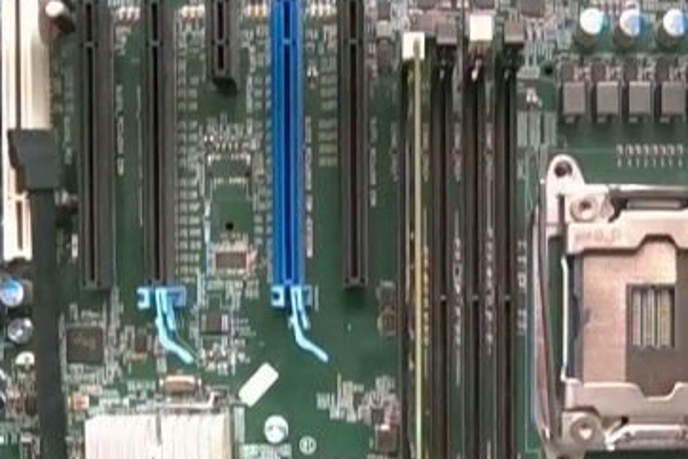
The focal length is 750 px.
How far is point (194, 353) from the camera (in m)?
0.243
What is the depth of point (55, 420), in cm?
24.0
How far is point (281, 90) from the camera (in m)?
0.235
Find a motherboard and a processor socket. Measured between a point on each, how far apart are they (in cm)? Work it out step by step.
Motherboard: pixel (433, 249), depth ≈ 24.1 cm
Processor socket: pixel (647, 272), depth ≈ 24.0 cm
Offset across the image ≈ 6.9 cm
Depth offset = 24.1 − 24.0 = 0.1 cm
Straight-line distance = √(offset across the image² + depth offset²) = √(6.9² + 0.1²) = 6.9 cm
